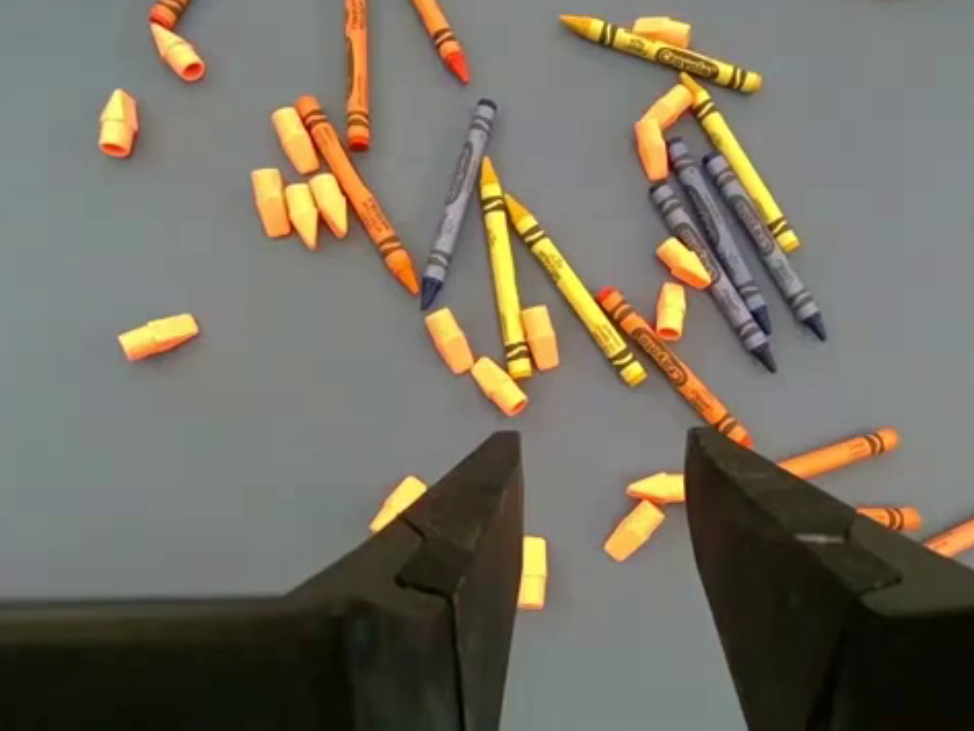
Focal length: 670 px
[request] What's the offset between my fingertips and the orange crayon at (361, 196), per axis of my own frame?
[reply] Approximately 8.0cm to the left, 2.2cm up and 17.0cm forward.
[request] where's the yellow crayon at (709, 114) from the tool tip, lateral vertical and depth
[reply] 6.3cm to the right, 5.2cm up and 21.3cm forward in the gripper frame.
